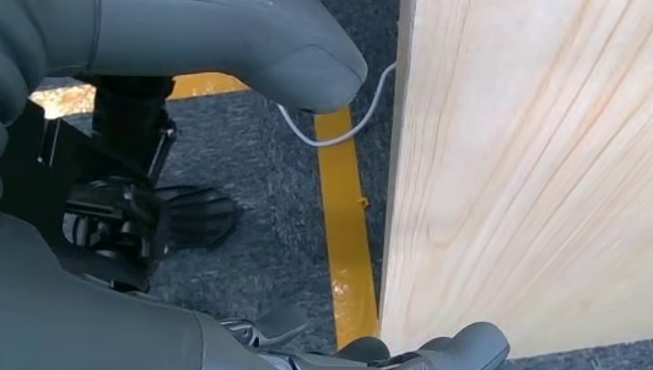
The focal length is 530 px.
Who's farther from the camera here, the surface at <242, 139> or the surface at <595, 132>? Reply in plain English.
My answer is the surface at <242, 139>.
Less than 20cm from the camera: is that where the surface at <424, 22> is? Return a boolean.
true
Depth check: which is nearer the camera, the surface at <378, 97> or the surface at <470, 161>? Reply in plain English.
The surface at <470, 161> is nearer.
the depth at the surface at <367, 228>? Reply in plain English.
Approximately 77.9cm.
